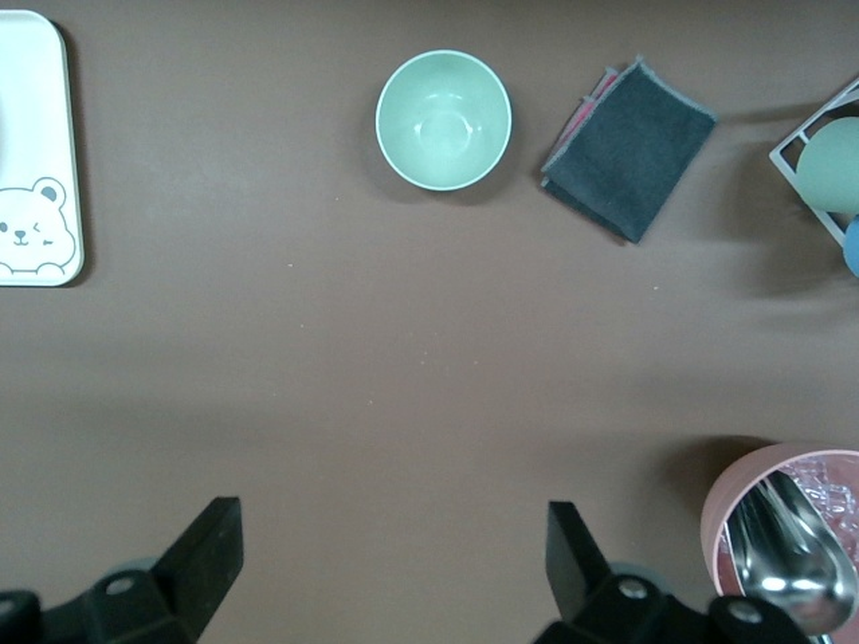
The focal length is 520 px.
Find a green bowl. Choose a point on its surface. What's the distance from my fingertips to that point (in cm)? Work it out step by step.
Where the fingertips would meet: at (398, 513), depth: about 16.4 cm
Green bowl: at (443, 110), depth: about 49.6 cm
Forward = object depth - fingertip depth = 49.6 - 16.4 = 33.2 cm
Right of the fingertips: about 2.1 cm
Down from the fingertips: about -26.5 cm
Distance = sqrt(forward^2 + right^2 + down^2) = sqrt(33.2^2 + 2.1^2 + (-26.5)^2) = 42.5 cm
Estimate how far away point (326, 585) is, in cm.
57.6
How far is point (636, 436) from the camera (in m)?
0.539
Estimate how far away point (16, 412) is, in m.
0.566
